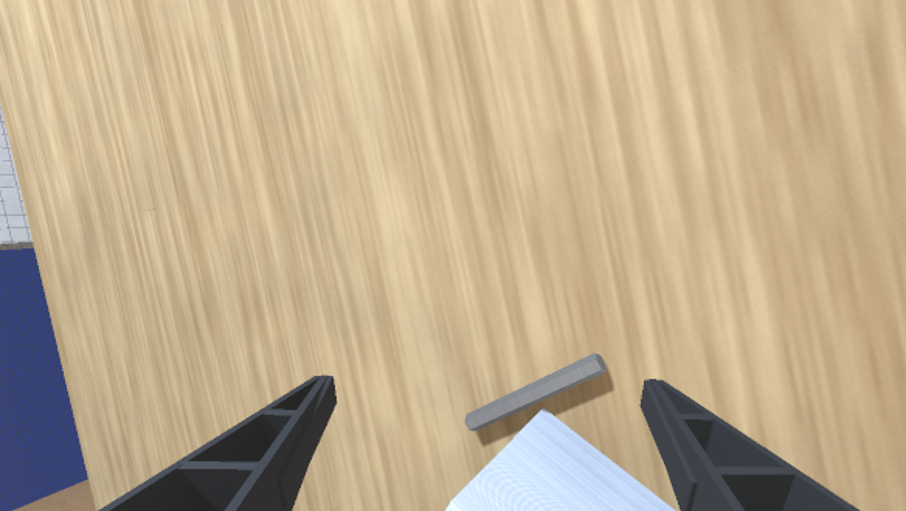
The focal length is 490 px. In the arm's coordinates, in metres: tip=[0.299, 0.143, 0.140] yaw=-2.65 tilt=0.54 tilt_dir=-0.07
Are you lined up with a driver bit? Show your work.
Driver bit: at (535, 392)
Going straight down, the gripper lands at: (563, 337)
Gap right in the image ≈ -0.008 m
Gap up in the image ≈ -0.021 m
Image right, in the arm's axes = (cos(yaw), sin(yaw)) = (cos(-2.65), sin(-2.65)) = (-0.882, -0.472)
Image up, in the arm's axes = (-sin(yaw), cos(yaw)) = (0.472, -0.882)
Move = gap right × image right + gap up × image up = -0.008 × (-0.882, -0.472) + (-0.021) × (0.472, -0.882) = (-0.003, 0.022) m
Target = tip + move = (0.299, 0.143) + (-0.003, 0.022) = (0.296, 0.165) m
Distance to move = √((-0.003)² + 0.022²) = 0.022 m
Lined up (within 0.02 m)? 0.022 ≥ 0.02, so no
